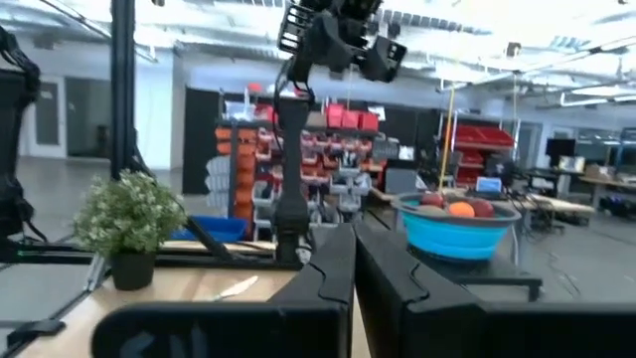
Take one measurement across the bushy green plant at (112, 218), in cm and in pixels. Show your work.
Actual size ≈ 14.4 cm
Opposite edges: (85, 201), (159, 248)
Size in the image = √((159 − 85)² + (248 − 201)²) = 88 px
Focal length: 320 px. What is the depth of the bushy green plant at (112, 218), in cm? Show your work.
Depth = focal length × actual size / size in the image = 320 × 14.4 / 88 = 52.4 cm
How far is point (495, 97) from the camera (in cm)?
506.2
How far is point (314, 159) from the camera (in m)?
2.445
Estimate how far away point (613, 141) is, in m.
4.900
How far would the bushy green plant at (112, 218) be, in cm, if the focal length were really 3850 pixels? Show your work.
Depth = focal length × actual size / size in the image = 3850 × 14.4 / 88 = 630.0 cm
